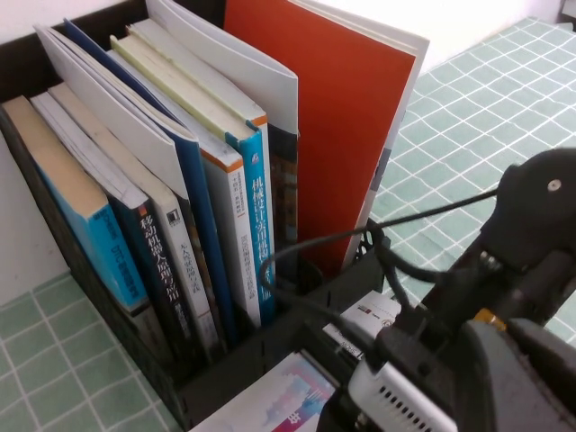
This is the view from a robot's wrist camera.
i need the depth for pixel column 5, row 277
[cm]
Its depth is about 60 centimeters.
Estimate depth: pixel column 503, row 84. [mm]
Depth: 919 millimeters.
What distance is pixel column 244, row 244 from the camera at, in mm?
It's about 425 millimeters away.
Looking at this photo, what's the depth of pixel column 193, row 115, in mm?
It's 402 millimeters away.
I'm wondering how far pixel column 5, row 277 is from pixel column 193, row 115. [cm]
Looks like 34 centimeters.
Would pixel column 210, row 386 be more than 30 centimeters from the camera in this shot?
yes
